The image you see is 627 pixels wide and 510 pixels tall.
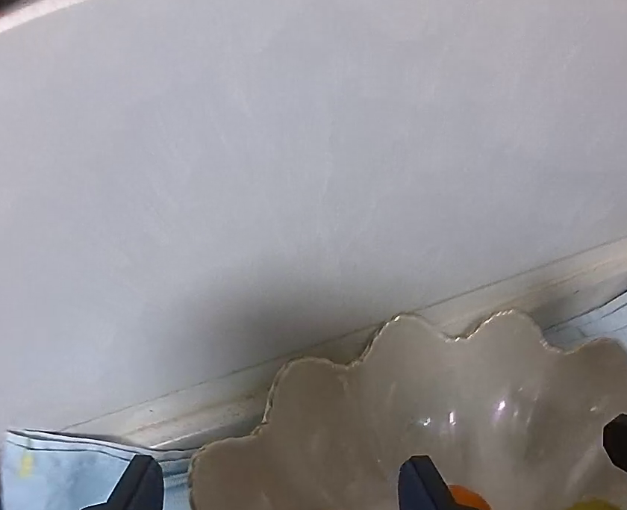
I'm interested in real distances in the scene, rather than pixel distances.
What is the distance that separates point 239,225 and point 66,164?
7.1 cm

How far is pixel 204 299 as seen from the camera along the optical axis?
0.636ft

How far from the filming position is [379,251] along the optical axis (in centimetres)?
21.9

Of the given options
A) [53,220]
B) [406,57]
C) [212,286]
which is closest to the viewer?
[53,220]

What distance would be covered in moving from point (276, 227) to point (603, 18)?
0.685 ft

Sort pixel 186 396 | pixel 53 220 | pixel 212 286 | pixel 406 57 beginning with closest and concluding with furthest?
1. pixel 53 220
2. pixel 406 57
3. pixel 212 286
4. pixel 186 396

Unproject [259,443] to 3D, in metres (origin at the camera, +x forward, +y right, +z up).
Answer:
(0.193, -0.024, -0.084)

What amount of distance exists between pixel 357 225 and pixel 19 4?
0.164 meters

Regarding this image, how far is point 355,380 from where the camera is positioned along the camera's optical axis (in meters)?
0.225

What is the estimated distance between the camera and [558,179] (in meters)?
0.241

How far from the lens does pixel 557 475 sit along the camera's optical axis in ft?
0.673

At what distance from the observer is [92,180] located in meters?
0.146

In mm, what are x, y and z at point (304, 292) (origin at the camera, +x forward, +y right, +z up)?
(215, -4, -17)

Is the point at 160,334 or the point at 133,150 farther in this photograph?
the point at 160,334

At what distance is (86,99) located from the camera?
5.12 inches

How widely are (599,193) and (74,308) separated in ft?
1.026

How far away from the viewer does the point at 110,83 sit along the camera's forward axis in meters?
0.131

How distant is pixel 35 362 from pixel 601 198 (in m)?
0.346

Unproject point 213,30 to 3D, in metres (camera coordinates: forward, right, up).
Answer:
(0.135, -0.031, 0.075)

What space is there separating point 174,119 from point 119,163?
0.024 meters

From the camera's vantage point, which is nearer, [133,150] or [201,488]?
[133,150]

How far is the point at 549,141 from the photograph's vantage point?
0.221 metres
